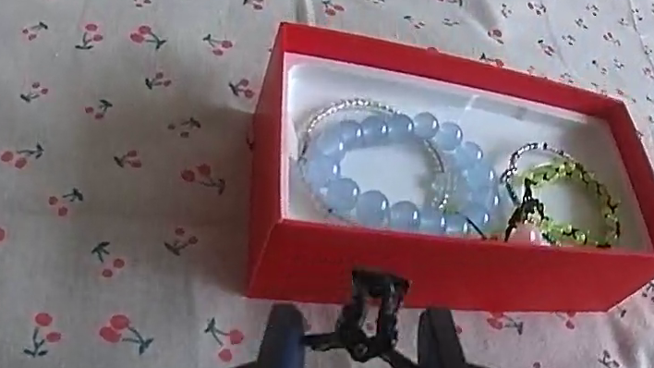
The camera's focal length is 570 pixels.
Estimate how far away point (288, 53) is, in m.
0.228
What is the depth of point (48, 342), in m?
0.166
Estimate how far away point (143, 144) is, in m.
0.229
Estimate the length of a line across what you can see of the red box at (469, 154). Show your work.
Actual span ≈ 10.8 cm
Edge pixels: (461, 309), (474, 60)
Apparent span = √((474 - 461)² + (309 - 60)²) = 249 px
